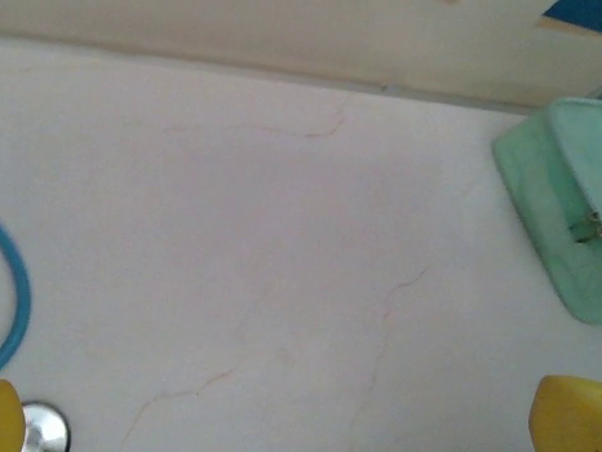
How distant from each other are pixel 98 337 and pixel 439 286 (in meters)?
0.323

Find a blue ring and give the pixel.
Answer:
[21, 282]

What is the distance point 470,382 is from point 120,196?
1.135 feet

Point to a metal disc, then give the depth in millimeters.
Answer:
[40,443], 284 millimeters

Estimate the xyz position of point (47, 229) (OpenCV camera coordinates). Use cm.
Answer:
(-17.8, 0.2, 34.3)

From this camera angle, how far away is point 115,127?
0.406 m

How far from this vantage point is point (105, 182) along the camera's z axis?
38.0 centimetres

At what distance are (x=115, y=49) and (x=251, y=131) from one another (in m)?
0.147

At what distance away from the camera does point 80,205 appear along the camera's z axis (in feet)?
1.189

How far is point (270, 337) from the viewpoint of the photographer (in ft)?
1.286

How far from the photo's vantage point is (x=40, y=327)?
31.5 centimetres

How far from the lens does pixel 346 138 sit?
53.6 centimetres

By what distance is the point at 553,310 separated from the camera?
57.4 cm

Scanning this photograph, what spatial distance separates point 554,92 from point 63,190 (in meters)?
0.723

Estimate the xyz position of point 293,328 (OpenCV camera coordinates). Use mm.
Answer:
(-6, 81, 406)

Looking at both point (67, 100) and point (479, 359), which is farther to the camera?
point (479, 359)

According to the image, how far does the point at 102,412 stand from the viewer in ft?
1.023

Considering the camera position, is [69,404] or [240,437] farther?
[240,437]

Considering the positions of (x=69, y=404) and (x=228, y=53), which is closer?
(x=69, y=404)
